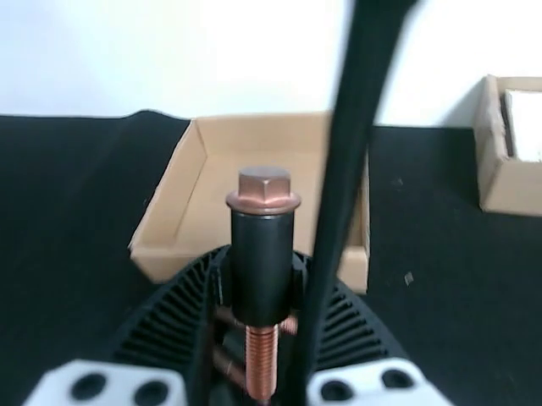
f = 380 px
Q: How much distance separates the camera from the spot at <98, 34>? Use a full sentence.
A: The spot at <98, 34> has a depth from the camera of 36.5 cm.
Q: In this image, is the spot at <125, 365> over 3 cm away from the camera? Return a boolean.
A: True
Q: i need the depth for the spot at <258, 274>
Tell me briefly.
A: The camera depth at the spot at <258, 274> is 10.8 cm.
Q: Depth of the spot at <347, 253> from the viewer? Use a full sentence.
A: The distance from the camera to the spot at <347, 253> is 22.0 cm.
